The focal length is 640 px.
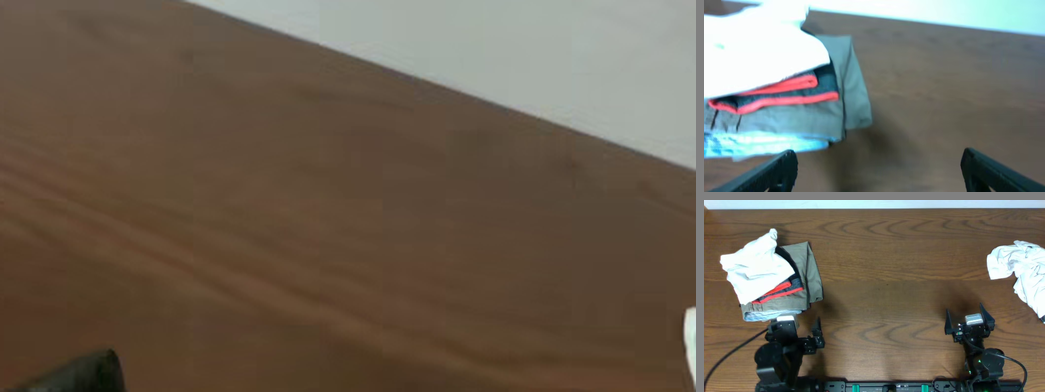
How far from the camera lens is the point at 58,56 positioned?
495mm

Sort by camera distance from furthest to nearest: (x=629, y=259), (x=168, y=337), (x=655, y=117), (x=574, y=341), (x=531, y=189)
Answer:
(x=655, y=117), (x=531, y=189), (x=629, y=259), (x=574, y=341), (x=168, y=337)

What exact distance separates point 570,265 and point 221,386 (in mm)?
242

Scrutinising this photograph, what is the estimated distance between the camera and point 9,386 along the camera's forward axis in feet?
0.902

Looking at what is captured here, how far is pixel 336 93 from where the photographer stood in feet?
1.784

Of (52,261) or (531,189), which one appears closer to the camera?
(52,261)

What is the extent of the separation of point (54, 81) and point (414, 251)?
0.901 feet

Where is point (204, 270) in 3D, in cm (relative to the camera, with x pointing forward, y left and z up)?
(34.7, 7.3, -3.8)

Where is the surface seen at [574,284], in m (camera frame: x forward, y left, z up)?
(0.402, -0.148, -0.058)

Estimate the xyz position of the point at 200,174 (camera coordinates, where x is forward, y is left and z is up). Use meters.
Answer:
(0.415, 0.090, 0.014)

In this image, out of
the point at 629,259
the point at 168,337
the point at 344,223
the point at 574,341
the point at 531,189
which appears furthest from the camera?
the point at 531,189

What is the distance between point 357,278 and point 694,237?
11.61 inches

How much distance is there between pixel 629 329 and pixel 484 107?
0.274 metres

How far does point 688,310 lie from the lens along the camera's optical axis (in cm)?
39.9

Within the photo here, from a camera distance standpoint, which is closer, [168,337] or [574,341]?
[168,337]

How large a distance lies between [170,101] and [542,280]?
0.949ft

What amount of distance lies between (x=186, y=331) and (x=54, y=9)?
0.364 meters

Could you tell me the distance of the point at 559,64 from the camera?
56.9 centimetres

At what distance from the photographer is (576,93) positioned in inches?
22.80

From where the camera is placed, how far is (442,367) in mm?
324

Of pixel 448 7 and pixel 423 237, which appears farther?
pixel 448 7

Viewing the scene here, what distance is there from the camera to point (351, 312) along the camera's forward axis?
0.345 meters

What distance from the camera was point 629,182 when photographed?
1.746 feet
